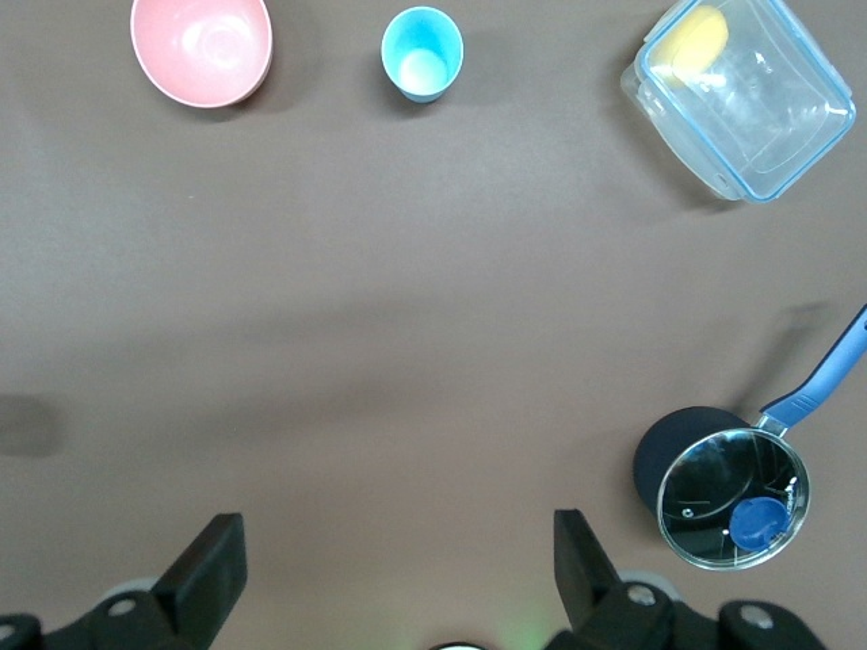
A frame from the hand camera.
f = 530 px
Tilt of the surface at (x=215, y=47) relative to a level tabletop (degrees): 2
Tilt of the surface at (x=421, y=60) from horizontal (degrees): 5
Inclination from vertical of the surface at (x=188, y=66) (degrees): 68
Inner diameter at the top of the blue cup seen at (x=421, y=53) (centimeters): 7.1
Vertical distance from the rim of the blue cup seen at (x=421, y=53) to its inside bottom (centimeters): 5.6
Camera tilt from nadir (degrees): 11
